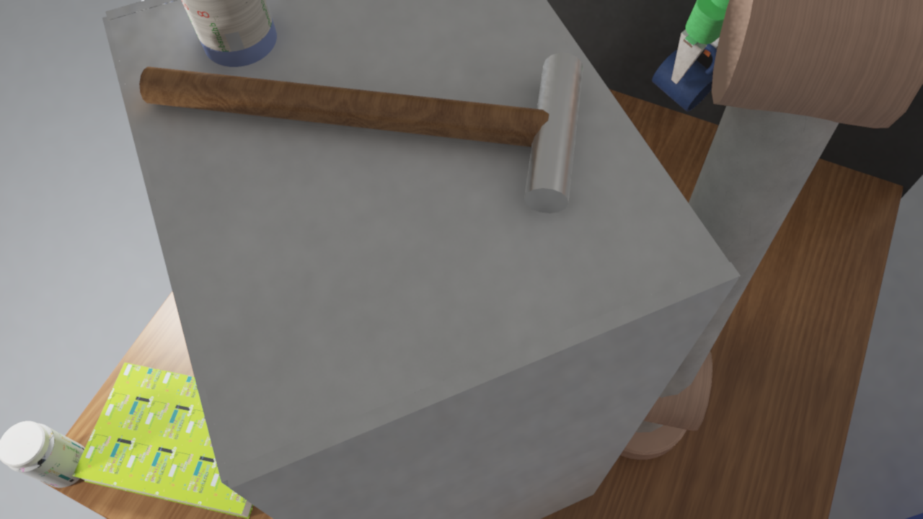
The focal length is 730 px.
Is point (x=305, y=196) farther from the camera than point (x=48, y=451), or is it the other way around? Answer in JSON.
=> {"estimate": "point (x=48, y=451)"}
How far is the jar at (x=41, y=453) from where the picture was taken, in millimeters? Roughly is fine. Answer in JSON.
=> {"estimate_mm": 914}
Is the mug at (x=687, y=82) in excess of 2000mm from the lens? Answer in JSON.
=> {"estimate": false}
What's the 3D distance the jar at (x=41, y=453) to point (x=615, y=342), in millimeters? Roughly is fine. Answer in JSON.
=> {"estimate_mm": 809}
